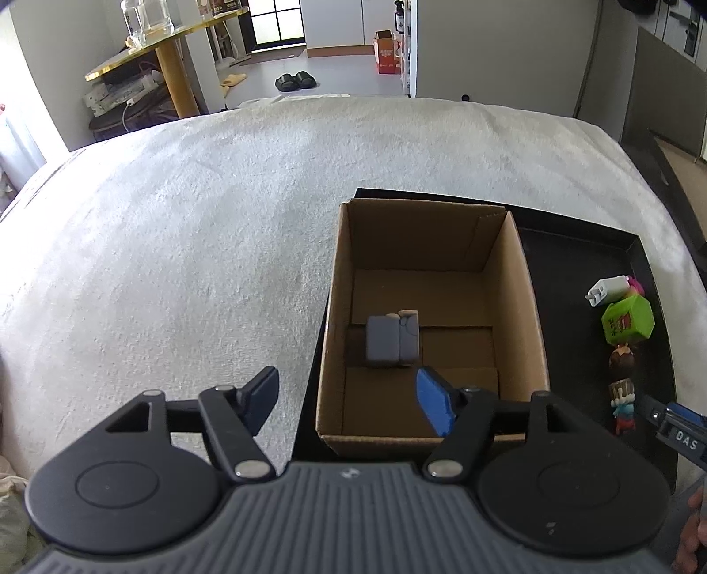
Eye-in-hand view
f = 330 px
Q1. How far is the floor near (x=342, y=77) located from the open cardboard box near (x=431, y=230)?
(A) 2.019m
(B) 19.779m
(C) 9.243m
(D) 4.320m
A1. (A)

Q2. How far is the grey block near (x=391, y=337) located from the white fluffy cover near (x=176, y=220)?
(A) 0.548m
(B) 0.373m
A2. (B)

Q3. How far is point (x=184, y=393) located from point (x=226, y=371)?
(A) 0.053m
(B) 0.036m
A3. (A)

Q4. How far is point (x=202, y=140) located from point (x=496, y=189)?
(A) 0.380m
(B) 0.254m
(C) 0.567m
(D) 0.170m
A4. (C)

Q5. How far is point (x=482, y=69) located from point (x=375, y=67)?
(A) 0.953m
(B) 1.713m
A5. (A)

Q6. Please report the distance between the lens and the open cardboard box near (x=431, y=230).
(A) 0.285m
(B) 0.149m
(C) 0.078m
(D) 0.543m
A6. (A)

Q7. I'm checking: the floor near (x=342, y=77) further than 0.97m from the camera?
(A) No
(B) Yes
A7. (B)

